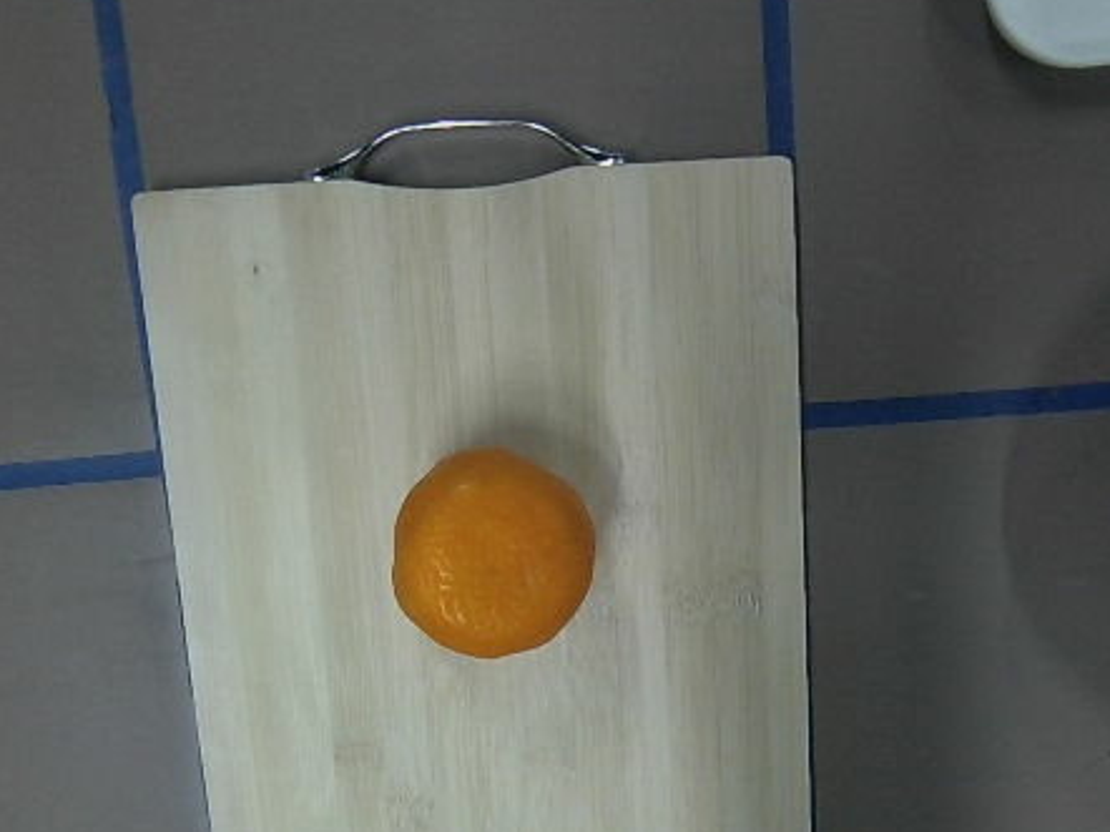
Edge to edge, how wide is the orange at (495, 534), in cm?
Something like 6.8 centimetres.

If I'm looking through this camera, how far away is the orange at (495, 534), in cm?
Looks like 38.3 centimetres.

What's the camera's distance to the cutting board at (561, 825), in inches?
18.7 inches, roughly.

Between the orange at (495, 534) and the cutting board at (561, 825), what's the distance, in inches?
approx 5.8 inches

